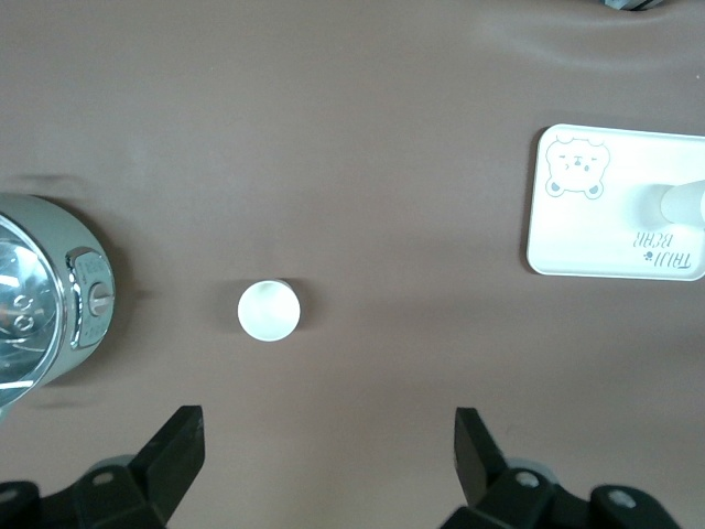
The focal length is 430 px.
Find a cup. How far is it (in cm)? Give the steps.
Position in the image: (268, 311)
Opposite edges: (237, 310), (301, 310)
Apparent size = 301 − 237 = 64 px
Real size ≈ 8.0 cm
Depth = focal length × real size / apparent size = 430 × 8.0 / 64 = 53.8 cm
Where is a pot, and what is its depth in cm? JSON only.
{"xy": [44, 303], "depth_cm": 51.8}
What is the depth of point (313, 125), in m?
0.592
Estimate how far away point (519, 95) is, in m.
0.616
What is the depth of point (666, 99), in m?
0.639
